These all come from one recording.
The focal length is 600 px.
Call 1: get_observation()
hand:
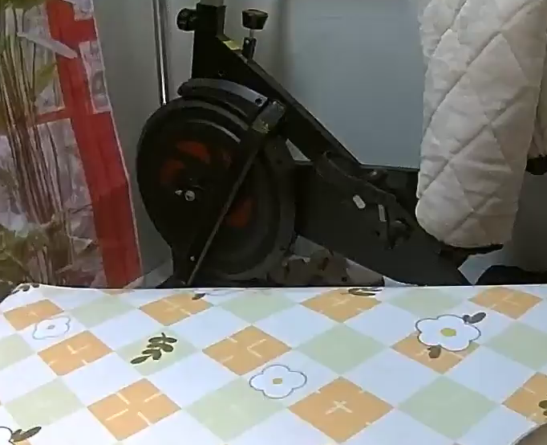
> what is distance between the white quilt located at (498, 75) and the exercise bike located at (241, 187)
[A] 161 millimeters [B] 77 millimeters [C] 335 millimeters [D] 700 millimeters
[D]
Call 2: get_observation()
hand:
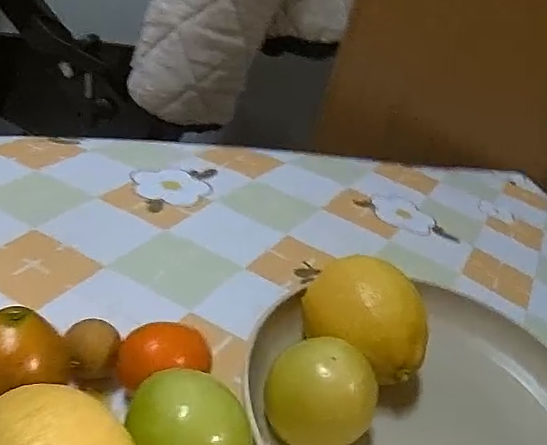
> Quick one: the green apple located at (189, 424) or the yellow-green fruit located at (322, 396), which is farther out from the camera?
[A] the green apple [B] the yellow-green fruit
[B]
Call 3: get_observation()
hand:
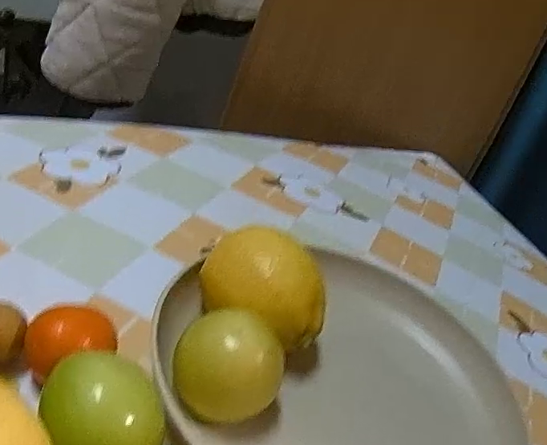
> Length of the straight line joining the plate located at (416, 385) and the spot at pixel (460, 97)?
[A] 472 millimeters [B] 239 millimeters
[A]
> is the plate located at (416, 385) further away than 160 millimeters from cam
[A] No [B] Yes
[B]
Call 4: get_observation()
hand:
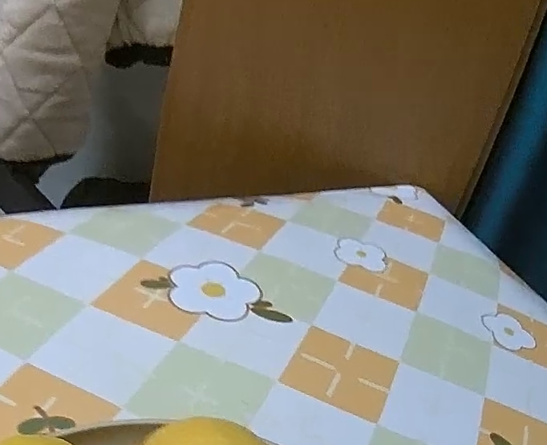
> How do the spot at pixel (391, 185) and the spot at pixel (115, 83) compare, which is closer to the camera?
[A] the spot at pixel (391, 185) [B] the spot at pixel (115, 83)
[A]
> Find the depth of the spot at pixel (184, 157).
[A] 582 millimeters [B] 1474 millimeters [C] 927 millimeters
[A]
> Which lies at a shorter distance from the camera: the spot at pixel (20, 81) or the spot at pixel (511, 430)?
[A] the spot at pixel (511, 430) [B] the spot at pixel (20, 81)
[A]
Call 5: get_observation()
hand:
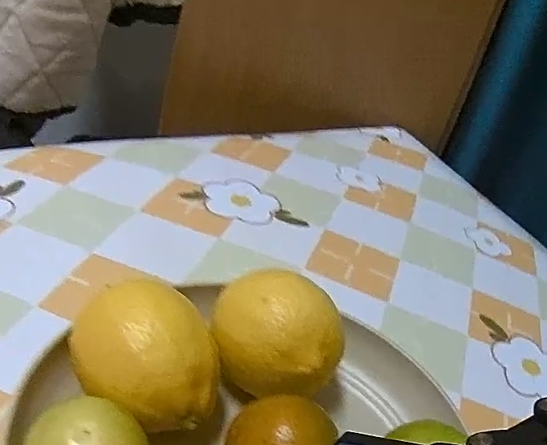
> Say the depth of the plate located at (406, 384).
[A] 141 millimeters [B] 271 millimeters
[B]
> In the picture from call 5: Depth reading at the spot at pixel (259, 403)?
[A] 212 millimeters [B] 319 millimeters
[A]
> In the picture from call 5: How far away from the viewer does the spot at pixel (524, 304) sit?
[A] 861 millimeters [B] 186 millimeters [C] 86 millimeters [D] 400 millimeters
[D]
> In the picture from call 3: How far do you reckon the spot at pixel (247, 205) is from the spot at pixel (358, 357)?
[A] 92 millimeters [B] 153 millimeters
[B]
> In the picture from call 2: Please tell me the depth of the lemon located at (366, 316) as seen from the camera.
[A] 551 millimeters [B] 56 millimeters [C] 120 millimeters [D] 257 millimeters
[D]
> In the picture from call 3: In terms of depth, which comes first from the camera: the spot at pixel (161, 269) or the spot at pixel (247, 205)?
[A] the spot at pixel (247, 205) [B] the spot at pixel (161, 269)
[B]
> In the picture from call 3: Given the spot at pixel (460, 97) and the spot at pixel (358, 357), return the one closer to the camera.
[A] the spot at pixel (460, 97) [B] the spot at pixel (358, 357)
[B]
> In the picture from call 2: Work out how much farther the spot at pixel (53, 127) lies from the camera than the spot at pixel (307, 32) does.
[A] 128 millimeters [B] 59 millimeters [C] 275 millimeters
[C]
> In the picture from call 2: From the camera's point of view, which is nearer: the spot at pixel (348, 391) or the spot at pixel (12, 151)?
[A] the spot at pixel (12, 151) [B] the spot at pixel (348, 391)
[B]
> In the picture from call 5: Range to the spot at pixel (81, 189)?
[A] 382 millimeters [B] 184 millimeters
[A]
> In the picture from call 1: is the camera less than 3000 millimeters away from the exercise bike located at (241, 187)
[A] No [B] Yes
[B]
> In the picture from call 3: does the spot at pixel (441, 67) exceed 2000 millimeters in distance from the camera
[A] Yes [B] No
[B]
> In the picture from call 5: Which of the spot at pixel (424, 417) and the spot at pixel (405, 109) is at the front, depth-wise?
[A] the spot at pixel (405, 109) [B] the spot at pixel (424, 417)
[B]
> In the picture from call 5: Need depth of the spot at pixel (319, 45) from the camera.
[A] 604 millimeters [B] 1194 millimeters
[A]
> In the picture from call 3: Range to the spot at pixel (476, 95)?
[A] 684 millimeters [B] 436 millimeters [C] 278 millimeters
[A]
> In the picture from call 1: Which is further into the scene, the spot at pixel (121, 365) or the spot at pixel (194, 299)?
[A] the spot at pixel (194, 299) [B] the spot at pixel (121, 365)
[A]
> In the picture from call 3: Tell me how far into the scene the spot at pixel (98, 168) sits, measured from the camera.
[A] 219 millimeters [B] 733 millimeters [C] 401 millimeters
[C]
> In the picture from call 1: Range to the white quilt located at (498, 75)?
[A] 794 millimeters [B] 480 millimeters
[A]
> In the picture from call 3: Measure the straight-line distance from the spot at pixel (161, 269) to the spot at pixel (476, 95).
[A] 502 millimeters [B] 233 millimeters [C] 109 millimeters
[A]
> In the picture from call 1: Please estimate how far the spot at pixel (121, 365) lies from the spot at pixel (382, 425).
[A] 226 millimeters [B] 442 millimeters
[A]
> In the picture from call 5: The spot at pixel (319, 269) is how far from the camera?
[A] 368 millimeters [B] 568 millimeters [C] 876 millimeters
[A]
